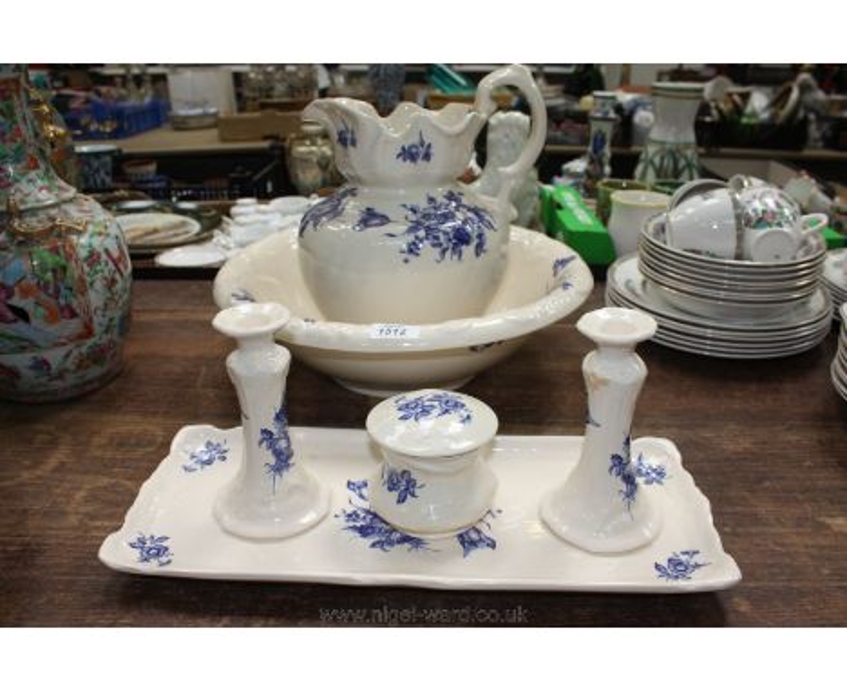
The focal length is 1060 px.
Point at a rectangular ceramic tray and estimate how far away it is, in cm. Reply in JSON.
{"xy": [399, 556], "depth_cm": 74.7}
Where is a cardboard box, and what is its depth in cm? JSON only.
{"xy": [257, 125], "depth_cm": 258.1}
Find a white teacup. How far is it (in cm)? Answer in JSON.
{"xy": [780, 239], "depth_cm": 98.4}
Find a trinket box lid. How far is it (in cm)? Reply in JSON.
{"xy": [431, 424], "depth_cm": 74.0}
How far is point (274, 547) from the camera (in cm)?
75.5
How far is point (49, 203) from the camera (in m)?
0.903
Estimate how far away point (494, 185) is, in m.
1.001
